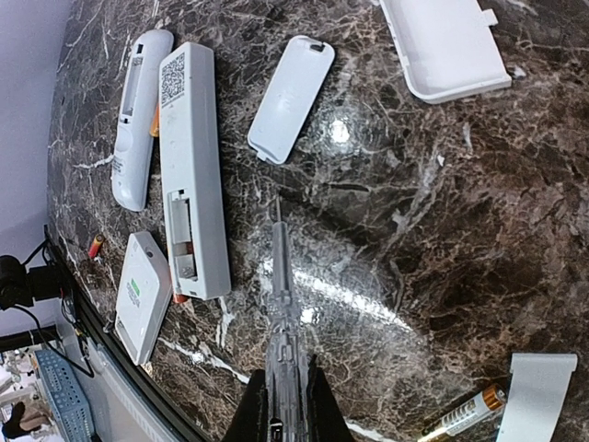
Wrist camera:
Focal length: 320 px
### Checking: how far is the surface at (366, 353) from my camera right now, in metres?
0.128 m from the camera.

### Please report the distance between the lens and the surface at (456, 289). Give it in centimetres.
The camera is 10.3 cm from the surface at (456, 289).

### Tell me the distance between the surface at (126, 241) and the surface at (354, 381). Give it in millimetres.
I'd say 232 mm.

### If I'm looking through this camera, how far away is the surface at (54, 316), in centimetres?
That's 64.6 cm.

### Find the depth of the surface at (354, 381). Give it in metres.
0.133 m from the camera.

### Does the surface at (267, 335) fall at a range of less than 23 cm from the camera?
Yes

